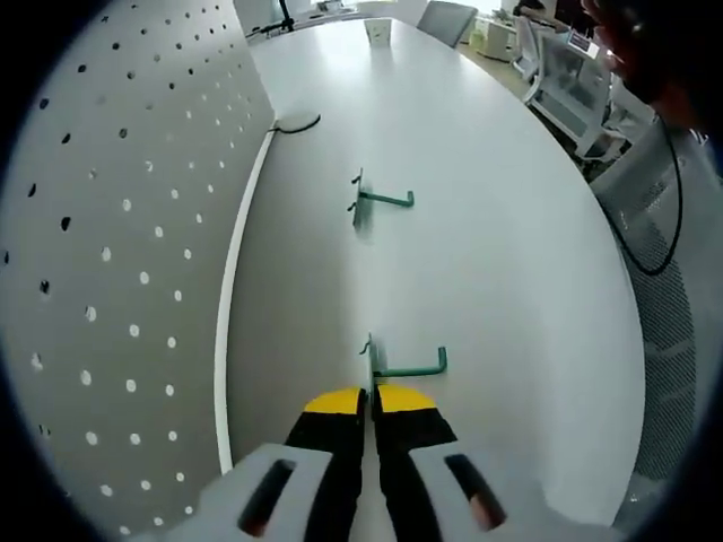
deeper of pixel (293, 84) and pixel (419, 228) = pixel (293, 84)
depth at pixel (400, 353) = 12.8 cm
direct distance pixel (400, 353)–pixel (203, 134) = 19.3 cm
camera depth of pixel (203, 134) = 11.6 cm
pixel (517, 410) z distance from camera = 10.5 cm
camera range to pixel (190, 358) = 10.4 cm
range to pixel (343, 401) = 9.0 cm
